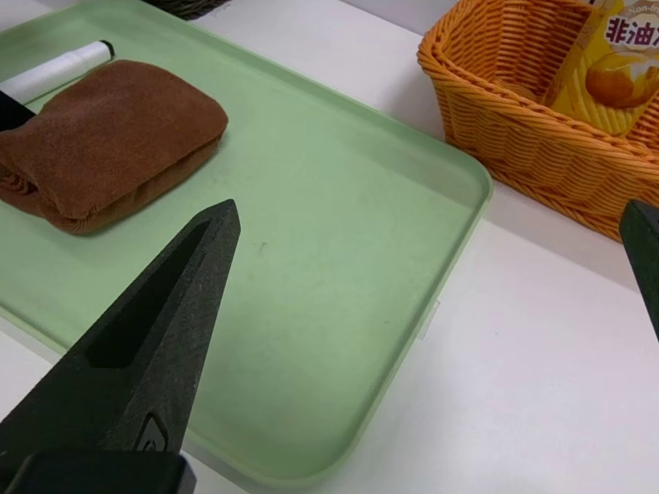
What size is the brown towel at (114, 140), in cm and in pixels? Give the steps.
Real size ≈ 12.5 cm
Opposite edges: (13, 205), (196, 89)
Size in the image = √((196 − 13)² + (205 − 89)²) = 217 px
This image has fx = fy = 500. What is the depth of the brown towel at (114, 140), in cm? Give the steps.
Depth = focal length × real size ÷ size in the image = 500 × 12.5 ÷ 217 = 28.8 cm
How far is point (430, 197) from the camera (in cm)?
36.2
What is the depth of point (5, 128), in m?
0.288
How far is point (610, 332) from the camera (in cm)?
31.6
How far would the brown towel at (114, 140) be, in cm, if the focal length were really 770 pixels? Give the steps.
Depth = focal length × real size ÷ size in the image = 770 × 12.5 ÷ 217 = 44.4 cm
